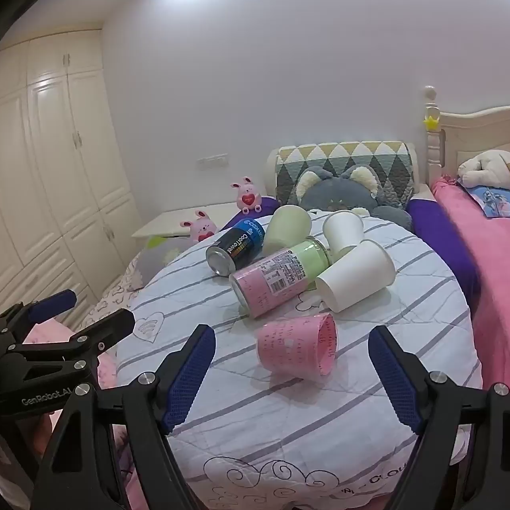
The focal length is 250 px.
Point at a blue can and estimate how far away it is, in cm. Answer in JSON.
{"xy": [238, 246], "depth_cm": 40.4}
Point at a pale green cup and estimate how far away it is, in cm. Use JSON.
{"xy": [289, 227], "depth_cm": 40.2}
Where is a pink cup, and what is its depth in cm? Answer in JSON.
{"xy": [298, 347], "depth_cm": 20.5}
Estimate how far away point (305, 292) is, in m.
0.346
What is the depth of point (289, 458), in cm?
16.2
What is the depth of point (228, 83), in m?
1.059
